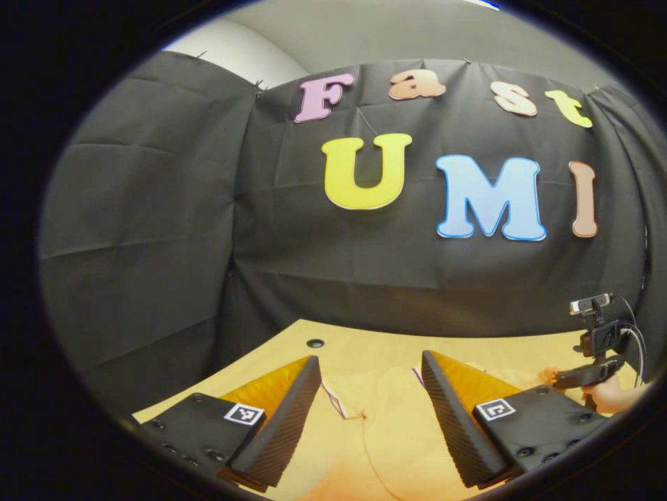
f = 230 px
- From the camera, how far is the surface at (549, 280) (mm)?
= 471
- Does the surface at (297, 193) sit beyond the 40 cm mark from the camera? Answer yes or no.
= yes
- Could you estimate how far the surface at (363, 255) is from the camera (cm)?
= 79.8
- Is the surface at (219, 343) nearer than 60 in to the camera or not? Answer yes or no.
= yes
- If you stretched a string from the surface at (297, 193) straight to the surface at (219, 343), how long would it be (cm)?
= 89.6
